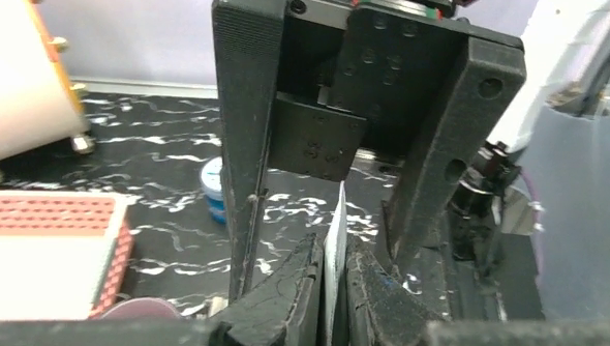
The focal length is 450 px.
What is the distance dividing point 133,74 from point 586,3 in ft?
2.47

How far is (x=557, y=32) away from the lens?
448 millimetres

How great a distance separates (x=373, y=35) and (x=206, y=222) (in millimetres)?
513

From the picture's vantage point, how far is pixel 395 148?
0.633ft

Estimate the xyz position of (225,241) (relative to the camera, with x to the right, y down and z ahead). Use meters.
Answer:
(-0.104, 0.092, 0.605)

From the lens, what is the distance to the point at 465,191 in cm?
59.7

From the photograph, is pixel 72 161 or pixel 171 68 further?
pixel 171 68

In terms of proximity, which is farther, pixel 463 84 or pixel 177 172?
pixel 177 172

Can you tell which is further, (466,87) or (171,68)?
(171,68)

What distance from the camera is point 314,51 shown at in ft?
0.53

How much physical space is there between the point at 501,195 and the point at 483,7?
341mm

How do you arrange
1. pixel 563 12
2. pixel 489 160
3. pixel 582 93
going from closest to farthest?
pixel 563 12
pixel 489 160
pixel 582 93

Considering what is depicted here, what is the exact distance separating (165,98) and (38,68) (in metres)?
0.25

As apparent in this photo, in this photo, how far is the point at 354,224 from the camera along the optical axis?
2.052 feet

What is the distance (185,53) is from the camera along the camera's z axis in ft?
2.73

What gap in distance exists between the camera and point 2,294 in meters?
0.55

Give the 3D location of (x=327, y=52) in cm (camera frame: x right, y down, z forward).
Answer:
(0.8, -4.3, 16.1)

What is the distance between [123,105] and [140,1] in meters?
0.17

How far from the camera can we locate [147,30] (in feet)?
2.65

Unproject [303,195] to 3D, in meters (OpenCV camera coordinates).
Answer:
(-0.001, 0.033, 0.660)

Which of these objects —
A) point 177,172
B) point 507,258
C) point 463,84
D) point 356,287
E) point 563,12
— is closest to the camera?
point 356,287

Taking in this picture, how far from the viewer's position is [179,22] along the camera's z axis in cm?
79.1

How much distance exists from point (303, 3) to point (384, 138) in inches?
2.57
